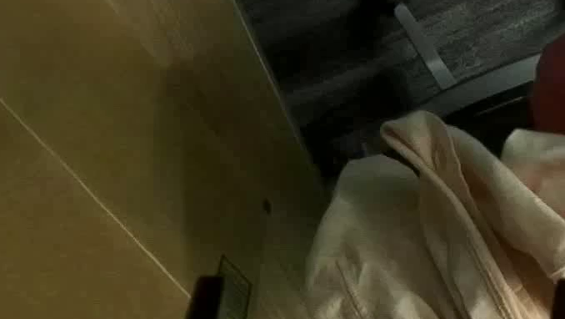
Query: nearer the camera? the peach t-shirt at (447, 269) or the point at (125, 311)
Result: The peach t-shirt at (447, 269).
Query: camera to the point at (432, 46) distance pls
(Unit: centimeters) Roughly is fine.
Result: About 123 cm.
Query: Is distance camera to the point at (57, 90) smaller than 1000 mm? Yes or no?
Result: Yes.
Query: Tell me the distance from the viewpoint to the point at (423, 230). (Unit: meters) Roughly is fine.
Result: About 0.38 m.
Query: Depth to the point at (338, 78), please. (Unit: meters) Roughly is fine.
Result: About 1.37 m.
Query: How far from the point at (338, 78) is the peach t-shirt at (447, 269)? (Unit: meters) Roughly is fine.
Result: About 1.07 m.
